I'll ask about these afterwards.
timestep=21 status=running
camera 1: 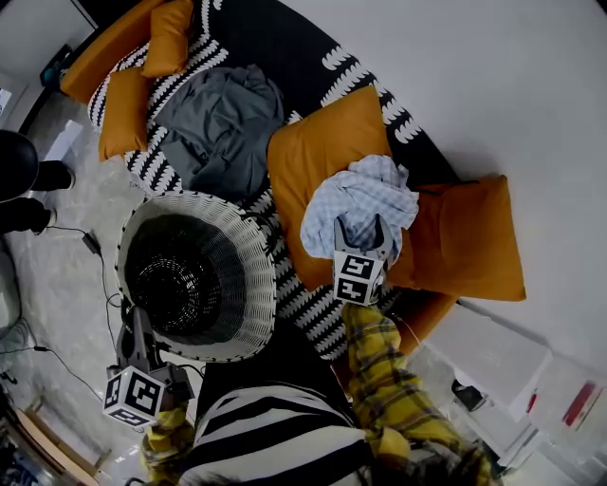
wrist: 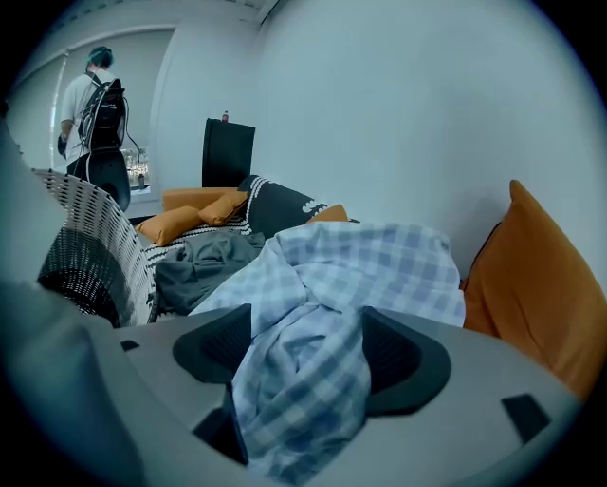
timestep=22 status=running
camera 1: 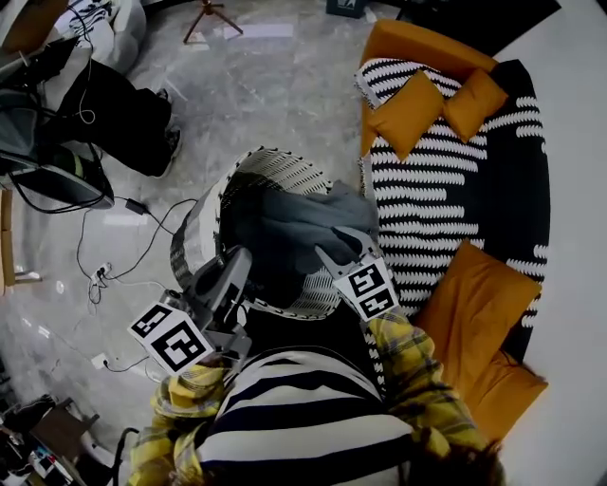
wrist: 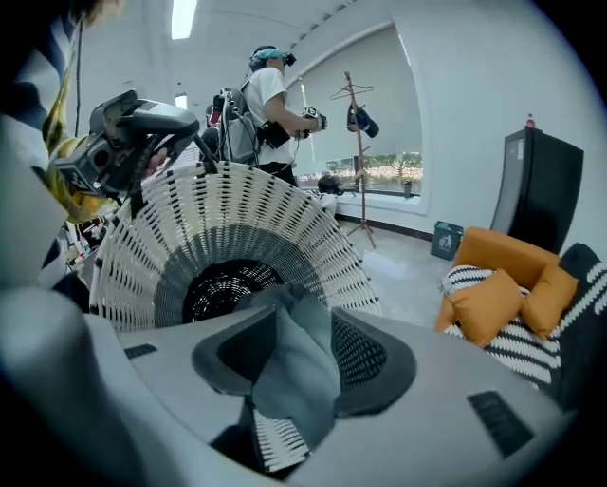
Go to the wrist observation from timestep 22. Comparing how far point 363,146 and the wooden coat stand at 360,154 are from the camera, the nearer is the wooden coat stand at 360,154.
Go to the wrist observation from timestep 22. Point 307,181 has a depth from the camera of 2656 mm.
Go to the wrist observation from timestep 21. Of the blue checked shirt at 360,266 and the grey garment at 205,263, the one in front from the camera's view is the blue checked shirt.
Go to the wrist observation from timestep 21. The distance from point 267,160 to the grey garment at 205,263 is 710 mm.
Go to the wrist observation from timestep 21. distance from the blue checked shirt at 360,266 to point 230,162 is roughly 1242 mm
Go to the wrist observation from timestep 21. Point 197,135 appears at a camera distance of 1085 mm.
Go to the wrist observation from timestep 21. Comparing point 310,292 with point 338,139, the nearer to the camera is point 310,292.
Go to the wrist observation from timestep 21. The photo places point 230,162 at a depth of 986 mm.
